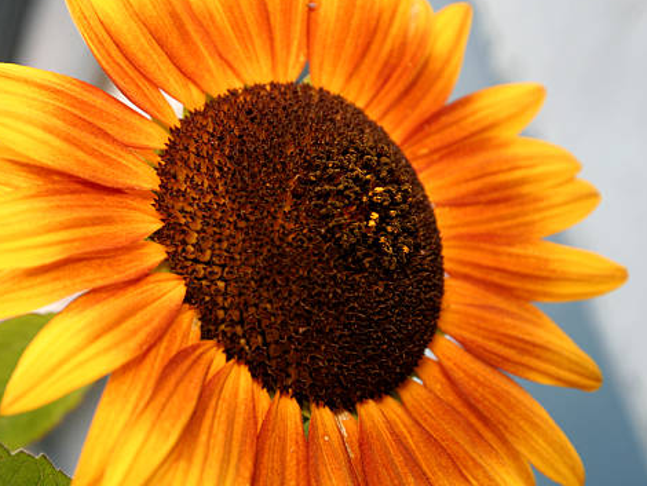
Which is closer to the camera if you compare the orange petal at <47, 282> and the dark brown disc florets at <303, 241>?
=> orange petal
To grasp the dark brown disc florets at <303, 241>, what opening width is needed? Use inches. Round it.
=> 3
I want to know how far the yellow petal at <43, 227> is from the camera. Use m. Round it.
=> 0.14
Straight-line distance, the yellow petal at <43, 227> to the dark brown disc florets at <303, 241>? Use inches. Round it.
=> 2
